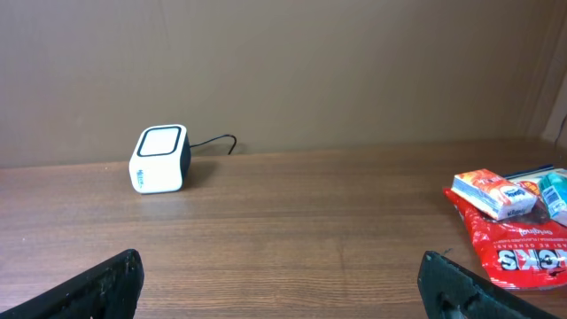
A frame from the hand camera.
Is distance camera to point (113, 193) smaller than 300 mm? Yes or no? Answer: no
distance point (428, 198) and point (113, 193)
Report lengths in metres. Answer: 0.535 m
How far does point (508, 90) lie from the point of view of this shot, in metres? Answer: 0.583 m
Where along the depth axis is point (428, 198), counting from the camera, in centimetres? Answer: 44.2 cm
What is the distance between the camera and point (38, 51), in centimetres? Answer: 56.6 cm
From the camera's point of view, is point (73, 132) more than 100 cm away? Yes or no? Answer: no
